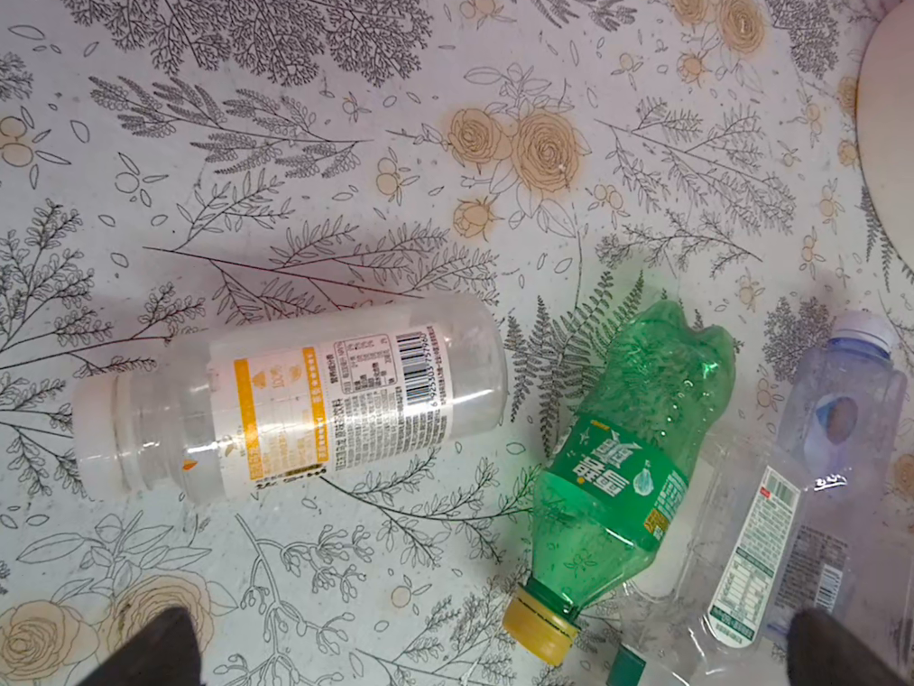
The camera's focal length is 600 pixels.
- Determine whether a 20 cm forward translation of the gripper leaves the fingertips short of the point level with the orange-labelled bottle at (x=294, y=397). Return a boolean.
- False
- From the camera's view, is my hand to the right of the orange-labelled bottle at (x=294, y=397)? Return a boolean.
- True
